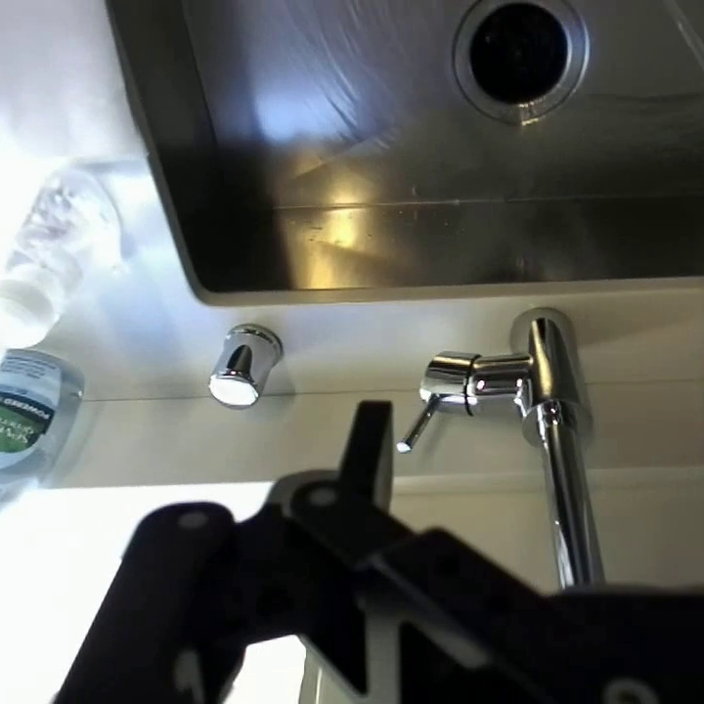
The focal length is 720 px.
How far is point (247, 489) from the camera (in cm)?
57.3
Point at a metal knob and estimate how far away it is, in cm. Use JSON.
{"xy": [245, 367], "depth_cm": 56.4}
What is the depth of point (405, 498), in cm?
58.1
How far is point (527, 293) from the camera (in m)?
0.584
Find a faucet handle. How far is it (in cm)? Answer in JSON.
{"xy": [418, 425], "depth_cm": 53.4}
